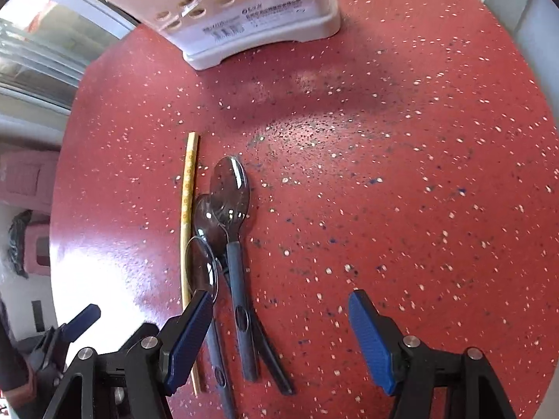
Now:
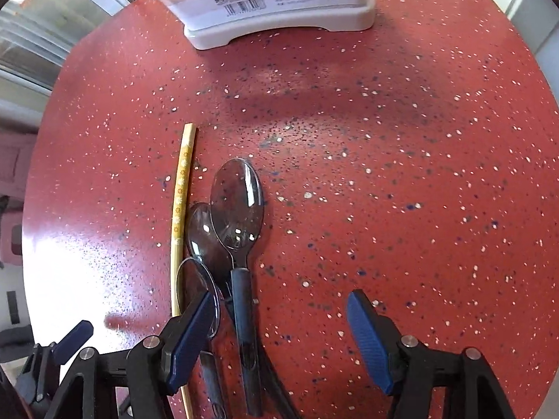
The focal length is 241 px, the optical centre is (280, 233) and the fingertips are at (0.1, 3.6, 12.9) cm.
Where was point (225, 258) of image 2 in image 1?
[223, 237]
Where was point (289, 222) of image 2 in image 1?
[271, 202]
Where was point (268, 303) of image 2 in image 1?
[257, 271]
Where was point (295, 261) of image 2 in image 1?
[277, 234]
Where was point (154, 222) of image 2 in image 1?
[168, 214]
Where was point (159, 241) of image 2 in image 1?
[173, 228]
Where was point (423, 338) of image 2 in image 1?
[398, 302]
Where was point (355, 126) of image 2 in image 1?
[322, 120]
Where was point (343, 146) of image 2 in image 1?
[313, 138]
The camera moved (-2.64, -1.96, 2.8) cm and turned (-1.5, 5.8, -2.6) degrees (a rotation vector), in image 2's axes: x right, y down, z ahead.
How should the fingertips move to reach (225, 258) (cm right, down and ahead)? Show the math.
Same point in image 1: (223, 237)
Lens distortion: small
Corrected for the turn = (223, 237) rotated by (1.5, -5.8, 2.6) degrees = (197, 227)
Disparity in y = 227 - 258 = -31 px
Pixels from centre = 227 - 233 = -6 px
Depth = (focal length * move down - pixels from centre * move ahead) / disparity = (241 * (-1.96) - (-6) * 2.8) / (-31) = (-472.36 - (-16.8)) / (-31) = -455.56 / (-31) = 14.7 cm
Right of the camera = (x - centre x) * depth / focal length = (225 - 280) * 14.7 / 241 = -3.4 cm
Down from the camera = (y - centre y) * depth / focal length = (258 - 233) * 14.7 / 241 = 1.5 cm
From the fingertips = (right, down, depth) - fingertips = (-3.4, 1.5, 14.7) - (0.1, 3.6, 12.9) = (-3.5, -2.1, 1.8) cm
If I closed now, would that point be between the fingertips? no
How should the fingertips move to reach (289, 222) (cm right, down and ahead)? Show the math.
Same point in image 1: (271, 202)
Lens distortion: small
Corrected for the turn = (271, 202) rotated by (1.5, -5.8, 2.6) degrees = (248, 194)
Disparity in x = 248 - 289 = -41 px
Pixels from centre = 248 - 280 = -32 px
Depth = (focal length * move right - pixels from centre * move ahead) / disparity = (241 * (-2.64) - (-32) * 2.8) / (-41) = (-636.24 - (-89.6)) / (-41) = -546.64 / (-41) = 13.3 cm
Right of the camera = (x - centre x) * depth / focal length = (289 - 280) * 13.3 / 241 = 0.5 cm
Down from the camera = (y - centre y) * depth / focal length = (222 - 233) * 13.3 / 241 = -0.6 cm
From the fingertips = (right, down, depth) - fingertips = (0.5, -0.6, 13.3) - (0.1, 3.6, 12.9) = (0.4, -4.2, 0.4) cm
If I closed now, would that point be between the fingertips? no
